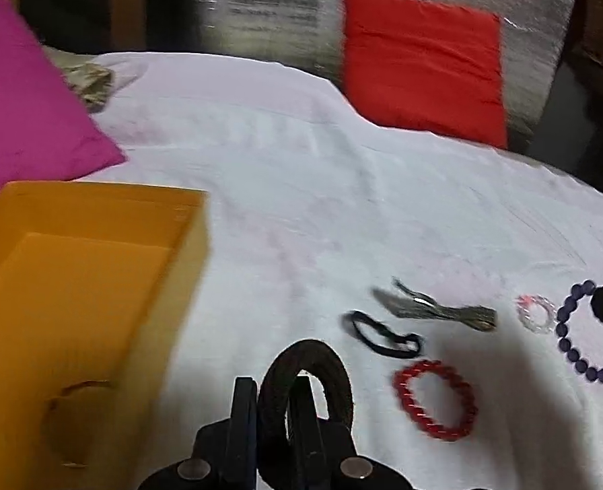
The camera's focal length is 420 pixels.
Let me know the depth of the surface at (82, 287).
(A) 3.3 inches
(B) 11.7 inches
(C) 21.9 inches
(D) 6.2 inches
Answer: B
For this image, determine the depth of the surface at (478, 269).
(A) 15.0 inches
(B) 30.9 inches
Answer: A
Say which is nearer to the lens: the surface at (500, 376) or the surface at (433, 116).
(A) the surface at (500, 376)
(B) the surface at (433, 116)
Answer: A
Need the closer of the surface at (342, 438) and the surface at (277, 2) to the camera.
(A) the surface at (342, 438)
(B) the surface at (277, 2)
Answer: A
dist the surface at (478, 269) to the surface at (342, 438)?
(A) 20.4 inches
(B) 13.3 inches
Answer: B
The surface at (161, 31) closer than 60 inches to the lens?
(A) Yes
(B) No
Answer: A
